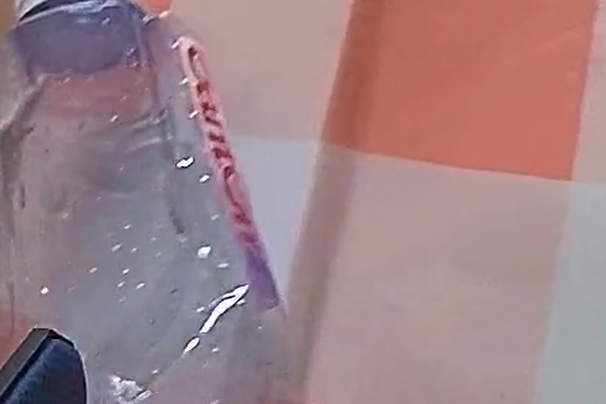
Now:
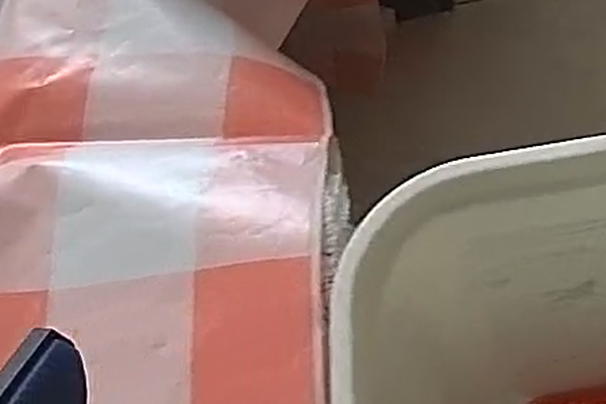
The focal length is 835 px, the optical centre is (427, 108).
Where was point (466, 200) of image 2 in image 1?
out of view
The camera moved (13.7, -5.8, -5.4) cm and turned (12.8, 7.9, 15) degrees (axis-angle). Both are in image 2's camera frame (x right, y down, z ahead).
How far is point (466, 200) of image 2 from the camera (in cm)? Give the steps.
Match in image 1: out of view, so can't triangulate
Depth ≈ 24.9 cm
